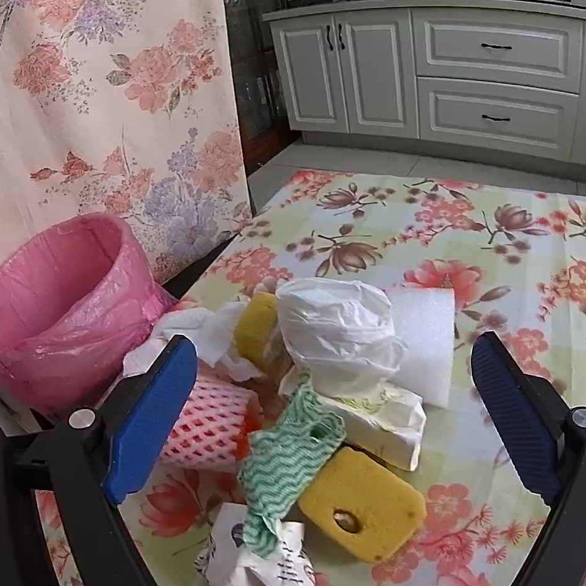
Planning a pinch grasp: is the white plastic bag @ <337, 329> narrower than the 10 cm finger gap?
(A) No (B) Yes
B
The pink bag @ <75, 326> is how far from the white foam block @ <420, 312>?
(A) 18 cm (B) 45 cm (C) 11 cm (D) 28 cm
D
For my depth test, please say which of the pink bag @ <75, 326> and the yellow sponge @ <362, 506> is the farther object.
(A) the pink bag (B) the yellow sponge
A
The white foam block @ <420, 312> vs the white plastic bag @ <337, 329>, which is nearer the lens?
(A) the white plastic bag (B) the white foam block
A
